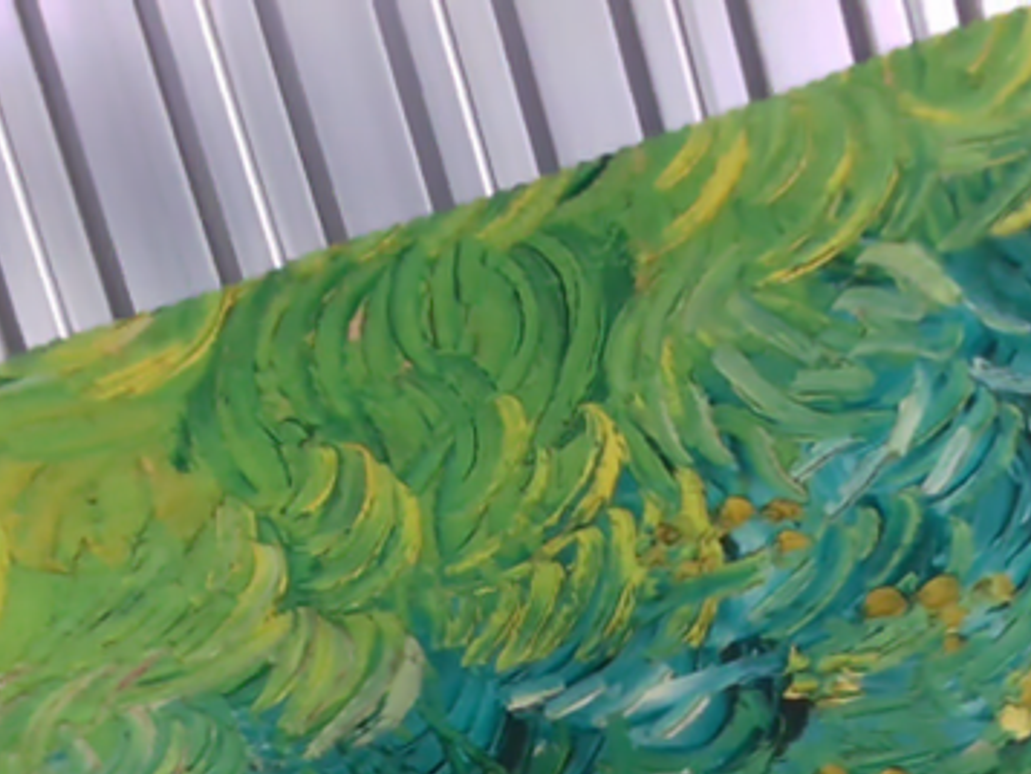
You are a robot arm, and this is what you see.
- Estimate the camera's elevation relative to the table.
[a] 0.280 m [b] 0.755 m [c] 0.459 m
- c
